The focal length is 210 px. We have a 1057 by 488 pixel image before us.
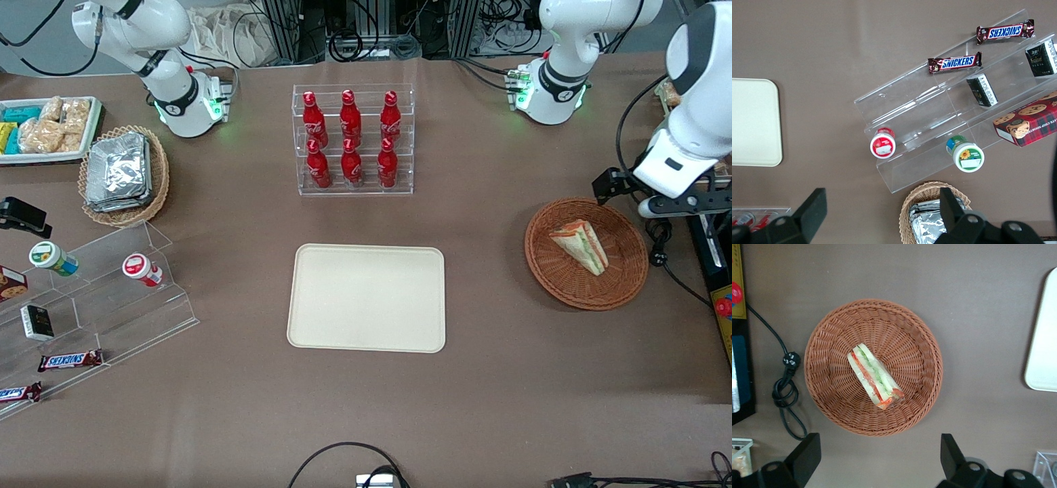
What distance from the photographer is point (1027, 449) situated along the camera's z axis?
19.49 inches

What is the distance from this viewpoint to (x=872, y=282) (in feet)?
1.477

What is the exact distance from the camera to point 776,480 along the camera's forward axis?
0.093m

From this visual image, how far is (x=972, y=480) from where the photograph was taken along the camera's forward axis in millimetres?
91

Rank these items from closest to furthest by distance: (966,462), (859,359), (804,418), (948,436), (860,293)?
(966,462) < (948,436) < (859,359) < (860,293) < (804,418)

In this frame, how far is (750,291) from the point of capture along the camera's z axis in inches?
18.53

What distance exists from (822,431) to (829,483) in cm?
15.1

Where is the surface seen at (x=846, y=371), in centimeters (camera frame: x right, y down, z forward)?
(-11.2, 1.2, 47.5)

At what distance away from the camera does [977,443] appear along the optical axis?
501 millimetres

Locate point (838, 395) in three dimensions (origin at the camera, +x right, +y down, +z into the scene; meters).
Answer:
(-0.135, 0.070, 0.491)

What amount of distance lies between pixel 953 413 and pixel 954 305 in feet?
0.827

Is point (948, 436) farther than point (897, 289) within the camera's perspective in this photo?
No

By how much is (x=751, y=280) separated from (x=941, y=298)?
425 mm

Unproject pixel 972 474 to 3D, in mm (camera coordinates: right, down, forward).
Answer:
(37, 52, 96)

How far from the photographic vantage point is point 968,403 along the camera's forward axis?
484 millimetres

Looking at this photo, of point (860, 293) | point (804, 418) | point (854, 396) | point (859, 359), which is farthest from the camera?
point (804, 418)

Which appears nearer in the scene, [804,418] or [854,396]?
[854,396]

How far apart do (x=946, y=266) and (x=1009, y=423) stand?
39.2 centimetres

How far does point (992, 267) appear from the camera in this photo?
0.429 m

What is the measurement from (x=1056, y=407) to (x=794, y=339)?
25.03 inches

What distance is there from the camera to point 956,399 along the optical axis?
484 millimetres

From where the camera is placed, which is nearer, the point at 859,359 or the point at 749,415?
the point at 859,359

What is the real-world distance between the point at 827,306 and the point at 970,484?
46.0 centimetres
